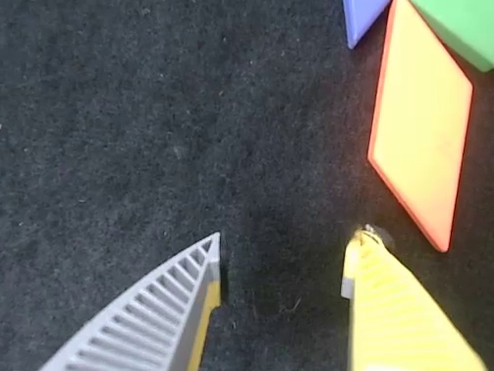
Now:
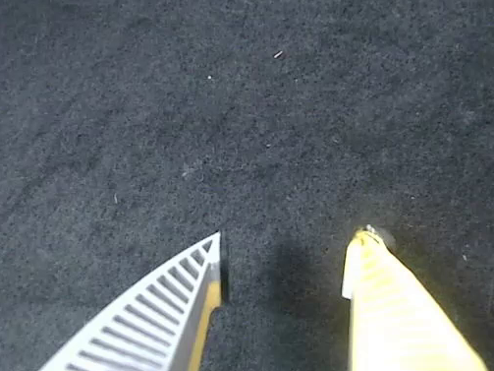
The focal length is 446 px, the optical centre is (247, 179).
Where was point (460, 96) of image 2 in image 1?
[179, 123]
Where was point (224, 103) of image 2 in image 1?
out of view
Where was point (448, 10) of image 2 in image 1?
[144, 39]
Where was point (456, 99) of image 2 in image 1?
[177, 127]
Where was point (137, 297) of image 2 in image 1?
on the gripper
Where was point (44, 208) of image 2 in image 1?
out of view
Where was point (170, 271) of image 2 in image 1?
on the gripper
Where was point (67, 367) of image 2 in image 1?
on the gripper
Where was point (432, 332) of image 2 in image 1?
on the gripper
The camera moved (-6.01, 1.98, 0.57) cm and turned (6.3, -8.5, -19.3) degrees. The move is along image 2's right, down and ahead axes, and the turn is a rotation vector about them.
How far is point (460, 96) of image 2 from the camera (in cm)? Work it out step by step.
Same point in image 1: (179, 123)
Lens distortion: small
Without the rotation = (179, 123) rotated by (-6.3, 8.5, 19.3) degrees = (259, 164)
Disparity in x = 259 − 460 = -201 px
Pixels from centre = 259 − 247 = 12 px
Depth = (focal length × move right − pixels from centre × move ahead) ÷ disparity = (446 × (-6.01) − 12 × 0.57) ÷ (-201) = (-2680.46 − 6.84) ÷ (-201) = -2687.3 ÷ (-201) = 13.4 cm
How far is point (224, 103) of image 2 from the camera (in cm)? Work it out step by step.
Same point in image 1: out of view, so can't triangulate
Depth ≈ 14.9 cm
